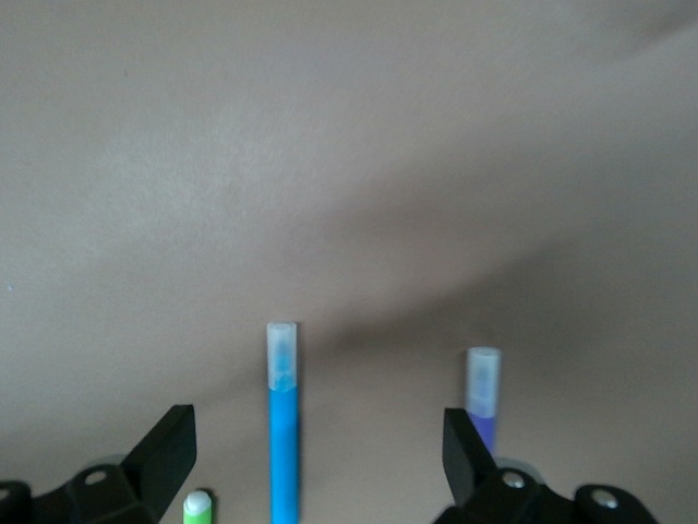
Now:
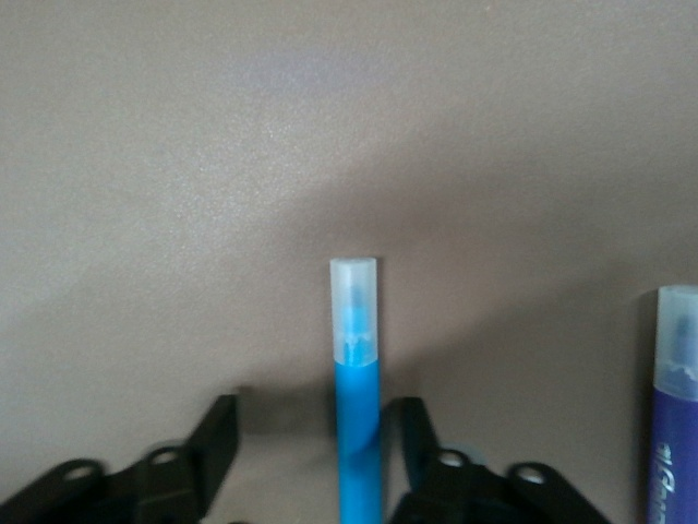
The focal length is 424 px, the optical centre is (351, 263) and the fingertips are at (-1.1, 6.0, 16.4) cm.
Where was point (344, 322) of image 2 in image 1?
[273, 363]
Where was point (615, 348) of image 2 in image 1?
[444, 385]
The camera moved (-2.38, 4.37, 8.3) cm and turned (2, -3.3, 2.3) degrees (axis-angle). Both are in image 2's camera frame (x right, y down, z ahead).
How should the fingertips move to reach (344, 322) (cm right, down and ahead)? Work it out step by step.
Same point in image 1: (273, 363)
Lens distortion: small
Without the rotation = (273, 363) rotated by (-2, 3.3, -2.3) degrees = (302, 380)
Parallax in y = 380 - 322 = 58 px
Pixels from centre = 380 - 263 = 117 px
Depth = (focal length * move down - pixels from centre * move ahead) / parallax = (424 * 4.37 - 117 * 8.3) / 58 = (1852.88 - 971.1) / 58 = 881.78 / 58 = 15.2 cm
Right of the camera = (x - centre x) * depth / focal length = (344 - 351) * 15.2 / 424 = -0.3 cm
Down from the camera = (y - centre y) * depth / focal length = (322 - 263) * 15.2 / 424 = 2.1 cm
Offset = (right, down, depth) - fingertips = (-0.3, 2.1, 15.2) - (-1.1, 6.0, 16.4) = (0.8, -3.9, -1.2) cm
If I closed now, would that point be between the fingertips? no
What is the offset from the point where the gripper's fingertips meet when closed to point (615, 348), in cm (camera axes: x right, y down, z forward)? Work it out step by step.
Same point in image 1: (444, 385)
Lens distortion: small
Without the rotation = (444, 385) rotated by (-2, 3.3, -2.3) degrees = (476, 399)
Parallax in x = 476 - 615 = -139 px
Pixels from centre = 476 - 351 = 125 px
Depth = (focal length * move right - pixels from centre * move ahead) / parallax = (424 * (-2.38) - 125 * 8.3) / (-139) = (-1009.12 - 1037.5) / (-139) = -2046.62 / (-139) = 14.7 cm
Right of the camera ≈ 9.3 cm
Down from the camera ≈ 3.0 cm
Offset = (right, down, depth) - fingertips = (9.3, 3.0, 14.7) - (-1.1, 6.0, 16.4) = (10.4, -3.0, -1.7) cm
If I closed now, would that point be between the fingertips? no
